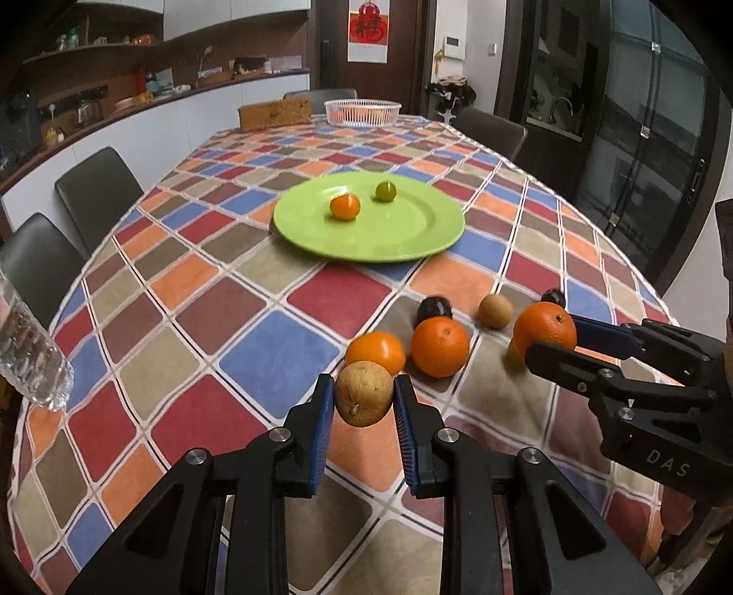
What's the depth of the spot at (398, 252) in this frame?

24.8 centimetres

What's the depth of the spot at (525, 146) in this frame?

162.1 centimetres

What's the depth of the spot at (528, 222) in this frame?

35.5 centimetres

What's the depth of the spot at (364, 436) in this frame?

15.5 centimetres

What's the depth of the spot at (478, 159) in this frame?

56.8 centimetres

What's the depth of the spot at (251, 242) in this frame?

28.5 centimetres

